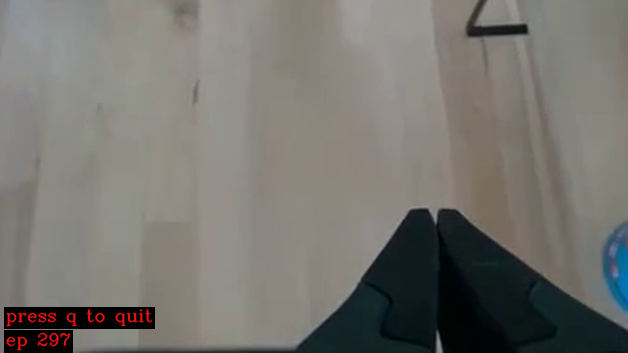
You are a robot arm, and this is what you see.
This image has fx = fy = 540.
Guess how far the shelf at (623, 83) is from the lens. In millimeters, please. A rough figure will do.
Approximately 354 mm

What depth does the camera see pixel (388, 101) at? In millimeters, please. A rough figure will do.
Approximately 516 mm

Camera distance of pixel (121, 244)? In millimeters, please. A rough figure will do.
Approximately 488 mm

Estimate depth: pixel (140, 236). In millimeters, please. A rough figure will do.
Approximately 490 mm

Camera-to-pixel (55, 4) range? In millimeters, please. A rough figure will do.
Approximately 552 mm

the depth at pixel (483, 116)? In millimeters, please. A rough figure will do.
Approximately 509 mm

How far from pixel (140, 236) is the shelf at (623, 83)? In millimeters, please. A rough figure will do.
Approximately 412 mm

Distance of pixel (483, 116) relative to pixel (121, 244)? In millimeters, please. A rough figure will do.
Approximately 354 mm

